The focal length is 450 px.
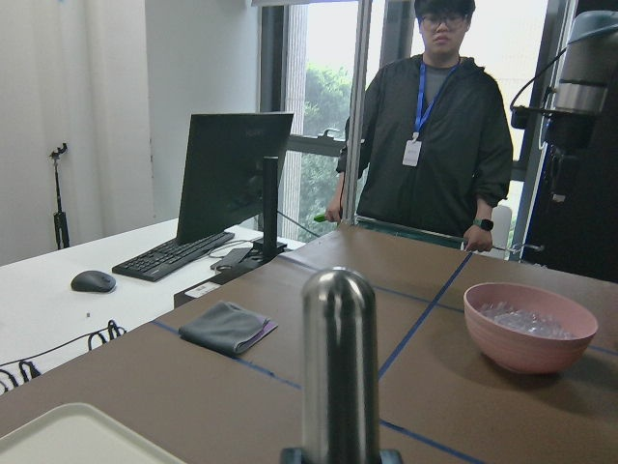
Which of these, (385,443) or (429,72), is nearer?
(385,443)

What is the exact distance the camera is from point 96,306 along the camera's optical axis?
3.438ft

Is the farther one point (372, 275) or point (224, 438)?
point (372, 275)

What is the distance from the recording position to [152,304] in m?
1.07

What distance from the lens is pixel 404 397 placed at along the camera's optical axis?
2.106ft

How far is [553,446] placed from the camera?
56.7 centimetres

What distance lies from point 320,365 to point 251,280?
897mm

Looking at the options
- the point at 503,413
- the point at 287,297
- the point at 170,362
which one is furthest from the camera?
the point at 287,297

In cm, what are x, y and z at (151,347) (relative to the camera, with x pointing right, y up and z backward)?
(-25.7, -18.3, -72.8)

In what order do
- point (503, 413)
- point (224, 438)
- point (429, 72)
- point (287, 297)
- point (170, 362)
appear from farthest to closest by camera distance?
point (429, 72) → point (287, 297) → point (170, 362) → point (503, 413) → point (224, 438)

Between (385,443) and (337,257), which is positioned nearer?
(385,443)

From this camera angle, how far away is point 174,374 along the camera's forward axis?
0.66 metres

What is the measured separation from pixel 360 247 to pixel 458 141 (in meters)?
0.58

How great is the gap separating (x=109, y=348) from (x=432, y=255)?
2.779 ft

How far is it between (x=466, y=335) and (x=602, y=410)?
23.4 centimetres

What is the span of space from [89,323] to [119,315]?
6.3 cm

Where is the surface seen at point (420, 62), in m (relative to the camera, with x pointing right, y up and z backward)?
(0.390, 0.605, -1.577)

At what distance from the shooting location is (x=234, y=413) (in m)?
0.59

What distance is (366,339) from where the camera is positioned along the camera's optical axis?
11.9cm

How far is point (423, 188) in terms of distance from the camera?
1.59 m

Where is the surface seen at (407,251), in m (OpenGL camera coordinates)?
(0.272, -0.048, -1.252)

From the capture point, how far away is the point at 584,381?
0.70 metres

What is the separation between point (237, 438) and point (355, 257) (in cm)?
69.4
